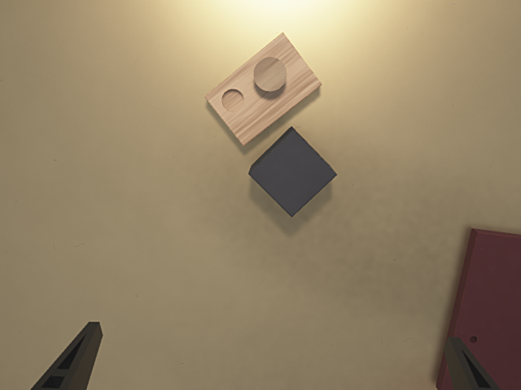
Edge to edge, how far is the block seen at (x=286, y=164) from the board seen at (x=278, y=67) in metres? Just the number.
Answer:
0.009
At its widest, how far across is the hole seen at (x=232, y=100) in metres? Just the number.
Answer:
0.014
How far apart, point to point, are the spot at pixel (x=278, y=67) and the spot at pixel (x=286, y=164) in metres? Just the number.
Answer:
0.059
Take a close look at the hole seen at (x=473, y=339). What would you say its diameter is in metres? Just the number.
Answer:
0.005
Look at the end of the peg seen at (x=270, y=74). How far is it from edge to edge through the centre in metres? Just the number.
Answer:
0.020
